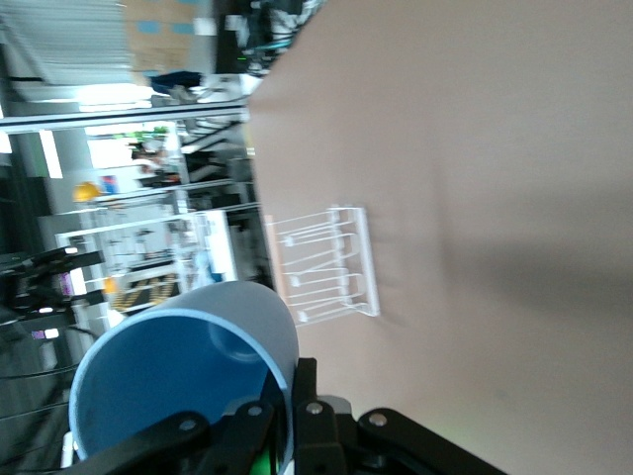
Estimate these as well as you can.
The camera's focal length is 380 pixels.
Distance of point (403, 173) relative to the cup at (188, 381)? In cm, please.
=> 51.1 centimeters
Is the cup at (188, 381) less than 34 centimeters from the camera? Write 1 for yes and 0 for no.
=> 1
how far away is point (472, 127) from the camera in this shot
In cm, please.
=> 47.9 centimeters
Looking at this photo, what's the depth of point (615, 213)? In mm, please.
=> 351 millimeters
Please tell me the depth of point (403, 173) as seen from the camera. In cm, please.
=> 62.8 centimeters
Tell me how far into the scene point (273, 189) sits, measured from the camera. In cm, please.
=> 128.4 centimeters
